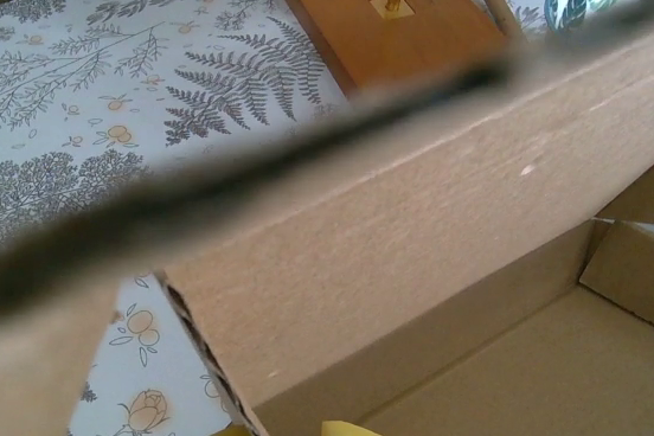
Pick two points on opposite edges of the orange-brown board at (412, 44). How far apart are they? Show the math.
Physical span: about 12.9 cm
Edge pixels: (315, 44), (505, 44)
Apparent span = 505 - 315 = 190 px
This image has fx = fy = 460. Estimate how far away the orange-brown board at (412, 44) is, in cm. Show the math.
Distance = focal length * physical span / apparent span = 460 * 12.9 / 190 = 31.2 cm
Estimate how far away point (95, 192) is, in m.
0.267
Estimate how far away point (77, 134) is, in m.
0.288
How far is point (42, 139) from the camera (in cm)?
28.6
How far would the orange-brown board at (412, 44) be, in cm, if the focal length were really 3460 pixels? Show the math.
Distance = focal length * physical span / apparent span = 3460 * 12.9 / 190 = 234.9 cm
